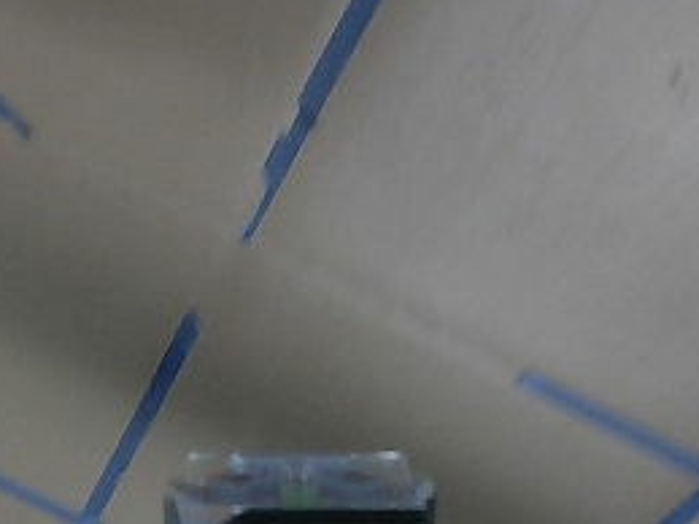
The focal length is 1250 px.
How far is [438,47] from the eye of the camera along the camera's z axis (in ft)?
1.533

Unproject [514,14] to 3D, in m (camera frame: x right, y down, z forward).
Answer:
(0.058, -0.088, 0.453)

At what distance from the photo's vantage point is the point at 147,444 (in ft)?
2.097

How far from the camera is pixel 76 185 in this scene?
1.773ft

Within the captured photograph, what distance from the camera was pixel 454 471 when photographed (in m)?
0.606

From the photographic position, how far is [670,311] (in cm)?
52.3

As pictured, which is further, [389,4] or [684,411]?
[684,411]

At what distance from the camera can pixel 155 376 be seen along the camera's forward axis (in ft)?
1.993

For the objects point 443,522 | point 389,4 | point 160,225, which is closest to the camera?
point 389,4

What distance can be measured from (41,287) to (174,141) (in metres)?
0.118

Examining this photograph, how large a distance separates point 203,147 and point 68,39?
7.0 centimetres

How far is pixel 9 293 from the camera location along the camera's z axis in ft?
1.943

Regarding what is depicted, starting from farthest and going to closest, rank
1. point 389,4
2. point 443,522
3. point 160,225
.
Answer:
point 443,522 > point 160,225 > point 389,4

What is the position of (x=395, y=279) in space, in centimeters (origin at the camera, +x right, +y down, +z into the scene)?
(1.9, 0.7, 53.9)

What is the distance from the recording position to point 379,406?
1.931 ft

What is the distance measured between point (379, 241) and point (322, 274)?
0.033m

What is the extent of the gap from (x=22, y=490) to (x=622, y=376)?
338 millimetres

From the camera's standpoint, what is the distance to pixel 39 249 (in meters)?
0.570

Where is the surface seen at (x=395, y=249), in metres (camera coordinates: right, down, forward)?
(0.019, -0.005, 0.530)

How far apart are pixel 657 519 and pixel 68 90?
0.333m

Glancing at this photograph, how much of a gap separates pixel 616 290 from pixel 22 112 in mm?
258

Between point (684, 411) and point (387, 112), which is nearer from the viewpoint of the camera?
point (387, 112)

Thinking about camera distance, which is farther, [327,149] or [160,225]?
[160,225]
